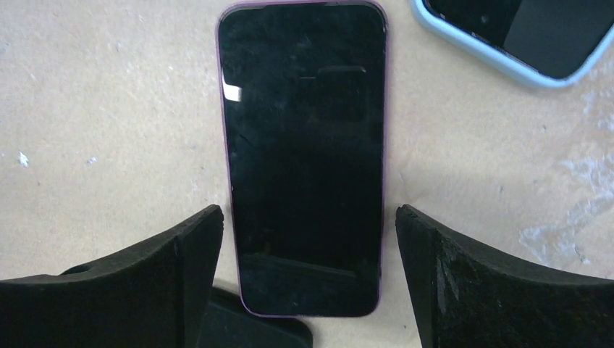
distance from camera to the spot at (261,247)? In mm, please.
158 mm

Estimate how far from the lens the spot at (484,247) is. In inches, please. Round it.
4 in

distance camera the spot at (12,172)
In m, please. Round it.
0.16 m

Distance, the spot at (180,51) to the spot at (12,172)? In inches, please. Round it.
4 in

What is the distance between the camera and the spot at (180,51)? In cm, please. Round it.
14 cm

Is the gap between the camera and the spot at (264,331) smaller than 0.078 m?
no

